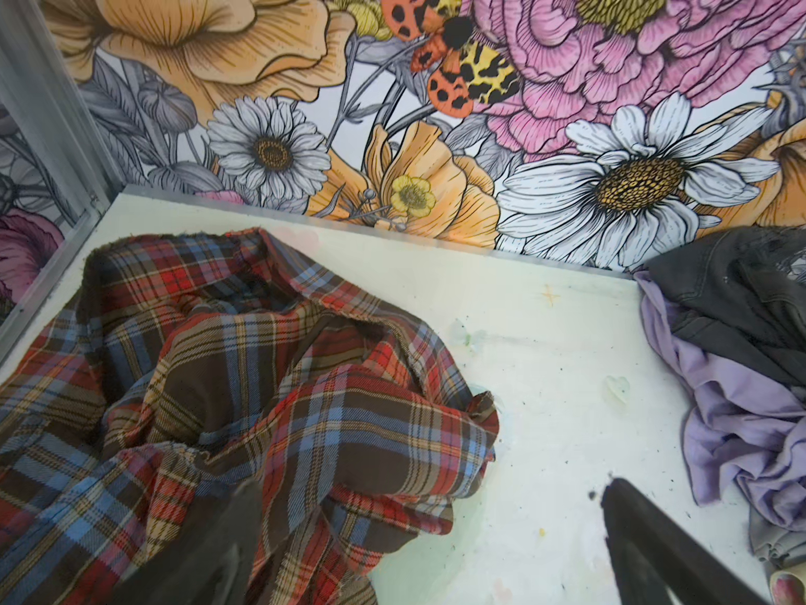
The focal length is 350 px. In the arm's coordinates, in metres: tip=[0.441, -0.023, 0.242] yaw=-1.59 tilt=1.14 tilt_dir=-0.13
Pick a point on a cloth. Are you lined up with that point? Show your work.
Cloth: at (757, 440)
Where the gripper would land if it went straight down: (371, 552)
Offset right in the image ~ 0.402 m
Offset up in the image ~ 0.101 m
Image right, in the arm's axes = (cos(yaw), sin(yaw)) = (cos(-1.59), sin(-1.59)) = (-0.019, -1.000)
Image up, in the arm's axes = (-sin(yaw), cos(yaw)) = (1.000, -0.019)
Move = offset right * image right + offset up * image up = 0.402 * (-0.019, -1.000) + 0.101 * (1.000, -0.019) = (0.093, -0.404) m
Target = tip + move = (0.441, -0.023) + (0.093, -0.404) = (0.534, -0.427) m
Distance to move = sqrt(0.093**2 + (-0.404)**2) = 0.415 m
Lined up (within 0.02 m)? 0.415 >= 0.02, so no
